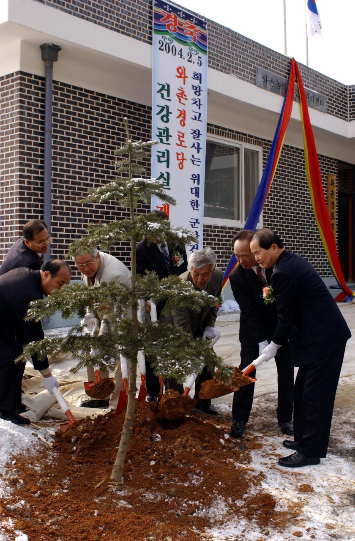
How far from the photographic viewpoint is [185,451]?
321 centimetres

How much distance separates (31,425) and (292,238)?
28.7 ft

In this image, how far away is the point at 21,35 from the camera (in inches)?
254

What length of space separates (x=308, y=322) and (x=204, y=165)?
4.97 metres

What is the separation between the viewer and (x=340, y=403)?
4.66 m

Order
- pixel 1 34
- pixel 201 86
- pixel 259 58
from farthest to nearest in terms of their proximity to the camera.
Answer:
1. pixel 259 58
2. pixel 201 86
3. pixel 1 34

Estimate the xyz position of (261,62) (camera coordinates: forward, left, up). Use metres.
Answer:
(10.05, -1.62, 4.01)

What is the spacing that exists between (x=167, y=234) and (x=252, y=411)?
89.2 inches

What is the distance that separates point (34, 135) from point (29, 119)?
21cm

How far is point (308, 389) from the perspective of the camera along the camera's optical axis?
132 inches

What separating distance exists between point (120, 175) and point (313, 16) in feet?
22.1

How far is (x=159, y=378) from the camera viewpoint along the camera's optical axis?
14.8 feet

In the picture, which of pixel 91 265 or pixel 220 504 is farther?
pixel 91 265

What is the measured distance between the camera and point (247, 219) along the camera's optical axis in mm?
9758

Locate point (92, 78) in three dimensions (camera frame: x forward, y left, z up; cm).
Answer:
(752, 122, 276)

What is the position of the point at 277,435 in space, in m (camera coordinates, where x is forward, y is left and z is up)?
(3.91, -0.75, -1.23)

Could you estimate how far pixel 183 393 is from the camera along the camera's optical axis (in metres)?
4.07

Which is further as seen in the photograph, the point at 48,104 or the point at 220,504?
the point at 48,104

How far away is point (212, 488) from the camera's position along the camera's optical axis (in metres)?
2.90

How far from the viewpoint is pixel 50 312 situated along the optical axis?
8.77ft

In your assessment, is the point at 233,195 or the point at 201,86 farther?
the point at 233,195

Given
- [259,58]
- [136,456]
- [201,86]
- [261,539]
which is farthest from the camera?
[259,58]

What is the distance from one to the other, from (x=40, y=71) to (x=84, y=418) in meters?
5.00
